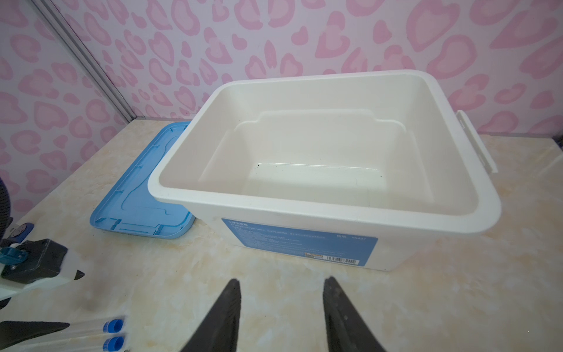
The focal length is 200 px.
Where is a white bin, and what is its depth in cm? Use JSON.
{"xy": [333, 167], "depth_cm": 41.0}
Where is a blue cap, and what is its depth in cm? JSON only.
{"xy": [112, 326], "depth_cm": 28.5}
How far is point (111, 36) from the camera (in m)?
0.540
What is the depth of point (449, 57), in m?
0.363
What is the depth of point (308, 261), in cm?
30.9
